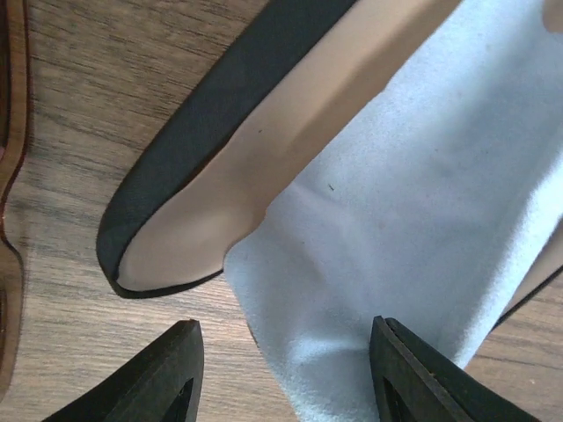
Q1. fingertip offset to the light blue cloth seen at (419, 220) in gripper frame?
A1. right: 1.7 inches / up: 0.9 inches / forward: 1.1 inches

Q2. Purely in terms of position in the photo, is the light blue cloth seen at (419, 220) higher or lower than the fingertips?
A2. higher

